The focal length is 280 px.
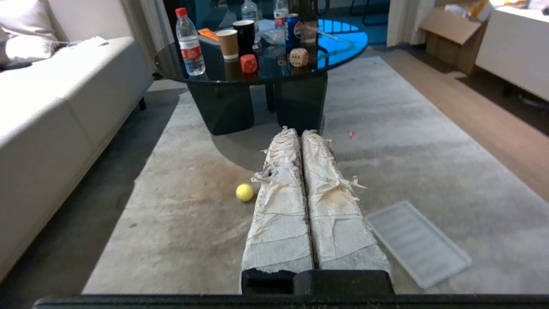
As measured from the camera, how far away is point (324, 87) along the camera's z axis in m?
1.14

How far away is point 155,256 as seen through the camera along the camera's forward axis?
908 mm

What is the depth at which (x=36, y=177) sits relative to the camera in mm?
845

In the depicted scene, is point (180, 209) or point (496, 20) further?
point (496, 20)

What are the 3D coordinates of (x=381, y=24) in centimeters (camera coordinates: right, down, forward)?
(113.0, -141.8, 291.1)

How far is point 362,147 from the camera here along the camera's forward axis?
1269 mm

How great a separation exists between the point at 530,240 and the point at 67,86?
1659 millimetres

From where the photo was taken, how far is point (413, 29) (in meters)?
2.14

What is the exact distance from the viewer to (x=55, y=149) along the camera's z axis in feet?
3.04

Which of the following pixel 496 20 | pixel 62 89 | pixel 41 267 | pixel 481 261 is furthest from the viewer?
pixel 496 20

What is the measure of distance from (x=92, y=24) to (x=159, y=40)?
0.54 metres

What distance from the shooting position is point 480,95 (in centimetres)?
157.8

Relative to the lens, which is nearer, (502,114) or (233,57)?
(233,57)

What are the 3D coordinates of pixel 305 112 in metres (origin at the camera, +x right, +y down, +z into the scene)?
(0.135, -0.209, 1.253)

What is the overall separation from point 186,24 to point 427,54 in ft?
6.43

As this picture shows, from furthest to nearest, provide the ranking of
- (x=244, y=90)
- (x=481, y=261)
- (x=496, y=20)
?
1. (x=496, y=20)
2. (x=244, y=90)
3. (x=481, y=261)

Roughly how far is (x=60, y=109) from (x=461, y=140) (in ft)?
5.33

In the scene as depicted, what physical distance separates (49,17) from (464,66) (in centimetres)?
249.1

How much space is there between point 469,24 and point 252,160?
1.60 metres

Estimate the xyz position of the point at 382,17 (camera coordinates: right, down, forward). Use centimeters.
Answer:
(122.8, -160.7, 313.6)

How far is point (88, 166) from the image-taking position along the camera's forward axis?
3.587 ft

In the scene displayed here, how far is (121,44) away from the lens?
144.4 centimetres

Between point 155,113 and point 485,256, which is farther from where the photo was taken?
point 155,113
